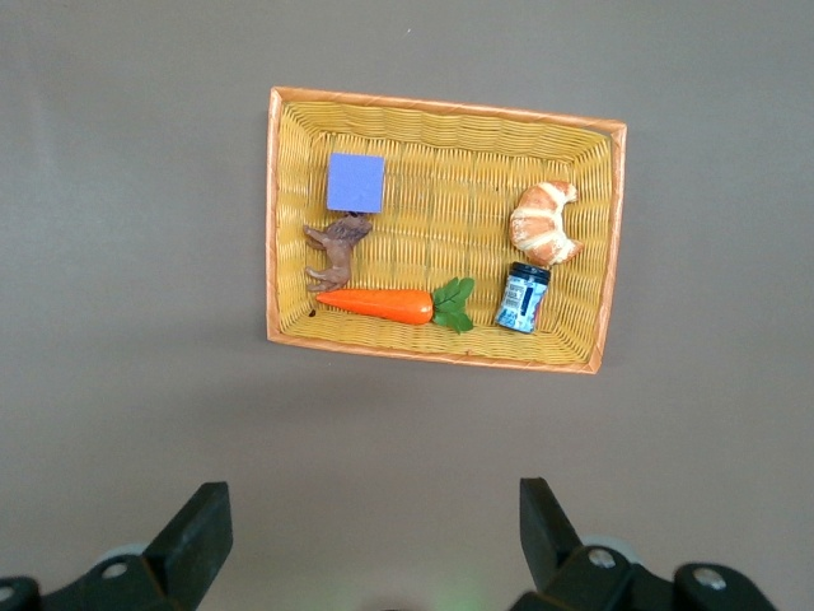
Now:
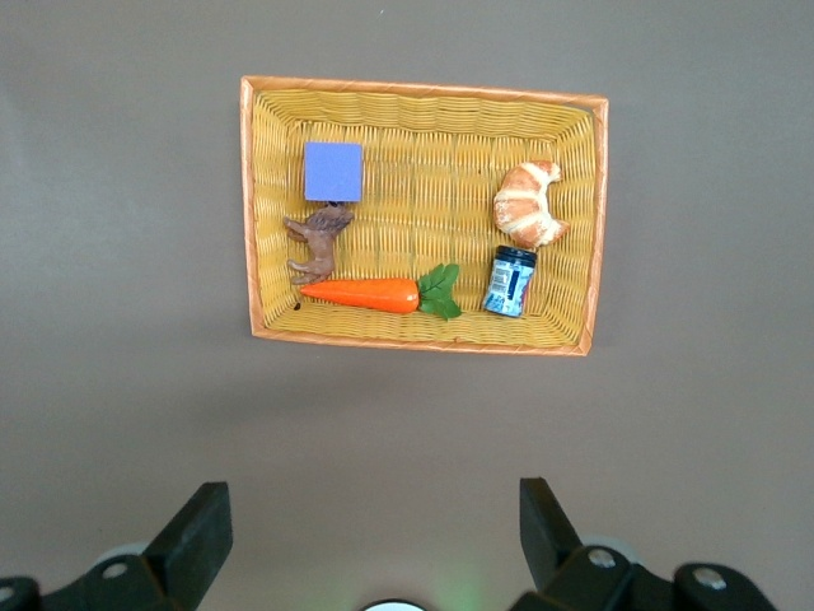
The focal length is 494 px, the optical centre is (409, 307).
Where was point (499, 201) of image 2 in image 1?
[515, 219]
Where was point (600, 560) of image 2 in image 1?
on the gripper
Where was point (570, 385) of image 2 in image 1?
[577, 402]
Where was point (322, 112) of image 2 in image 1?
[346, 125]
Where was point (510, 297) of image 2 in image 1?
[523, 313]
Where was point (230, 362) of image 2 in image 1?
[243, 365]
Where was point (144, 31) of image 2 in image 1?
[177, 39]
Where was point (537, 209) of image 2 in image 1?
[553, 228]
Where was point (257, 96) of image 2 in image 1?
[285, 106]
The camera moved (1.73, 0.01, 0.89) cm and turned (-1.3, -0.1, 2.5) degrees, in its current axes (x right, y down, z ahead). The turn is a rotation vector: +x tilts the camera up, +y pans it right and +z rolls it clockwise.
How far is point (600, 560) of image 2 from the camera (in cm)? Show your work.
Match in image 1: it moves with the camera, so can't triangulate
Depth ≈ 10.3 cm
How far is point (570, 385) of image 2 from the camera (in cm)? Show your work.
Match in image 1: (577, 402)
Lens distortion: small
Corrected for the turn = (577, 402) rotated by (1.3, 0.1, -2.5) degrees = (581, 383)
Disparity in x = 581 - 570 = 11 px
Pixels from centre = 581 - 409 = 172 px
Depth = (focal length · move right - pixels from centre · move ahead) / disparity = (494 · 1.73 - 172 · 0.89) / 11 = (854.62 - 153.08) / 11 = 701.54 / 11 = 63.8 cm
